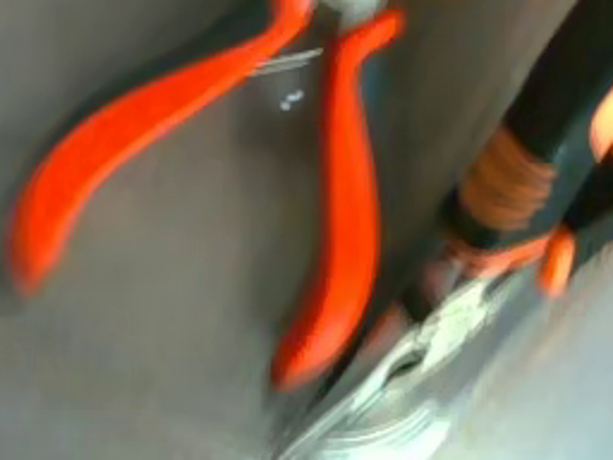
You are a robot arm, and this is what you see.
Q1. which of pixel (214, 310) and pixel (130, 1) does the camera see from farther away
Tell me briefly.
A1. Pixel (214, 310), by depth.

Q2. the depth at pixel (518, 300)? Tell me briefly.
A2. Looks like 18.0 cm.

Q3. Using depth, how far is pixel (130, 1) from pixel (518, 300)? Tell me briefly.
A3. roughly 10.6 cm

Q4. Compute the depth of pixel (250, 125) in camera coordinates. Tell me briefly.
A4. 16.1 cm from the camera.

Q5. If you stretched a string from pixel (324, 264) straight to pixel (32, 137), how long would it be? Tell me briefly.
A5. 6.6 cm

